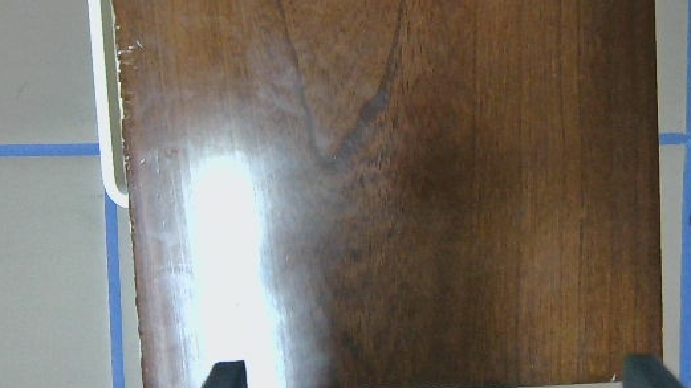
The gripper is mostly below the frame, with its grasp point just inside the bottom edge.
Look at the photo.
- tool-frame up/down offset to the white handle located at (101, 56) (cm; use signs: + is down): -9.1
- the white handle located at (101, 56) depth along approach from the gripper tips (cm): 23.4
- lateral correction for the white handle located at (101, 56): left
